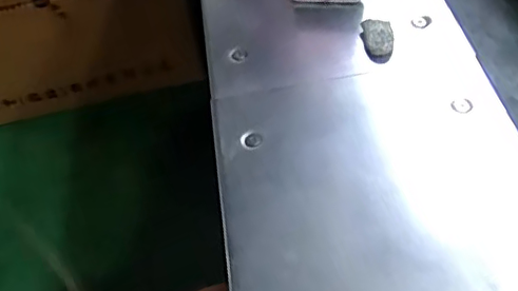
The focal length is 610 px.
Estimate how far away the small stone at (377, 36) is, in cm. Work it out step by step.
Edge pixels: (377, 19), (377, 57)
Physical size: about 3.5 cm
Size in pixels = 57 - 19 = 38 px
Depth = focal length * physical size / size in pixels = 610 * 3.5 / 38 = 56.2 cm
